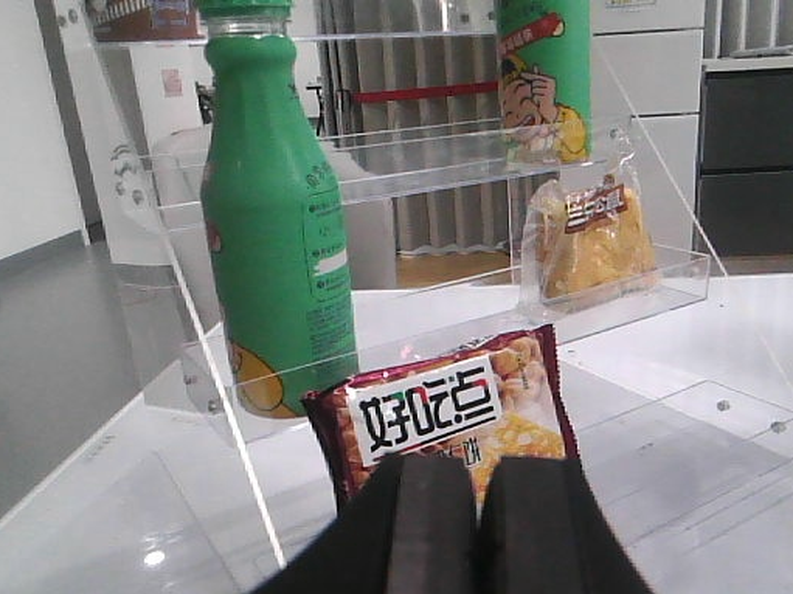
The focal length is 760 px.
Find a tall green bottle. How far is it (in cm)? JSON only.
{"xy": [275, 231], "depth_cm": 35.1}
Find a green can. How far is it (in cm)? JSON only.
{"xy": [543, 79], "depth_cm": 51.5}
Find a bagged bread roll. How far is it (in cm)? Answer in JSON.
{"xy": [593, 231], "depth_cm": 48.8}
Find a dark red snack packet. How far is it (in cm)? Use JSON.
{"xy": [449, 413], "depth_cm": 37.3}
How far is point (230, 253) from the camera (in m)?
0.357
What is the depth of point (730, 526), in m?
0.451
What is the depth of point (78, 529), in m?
0.481
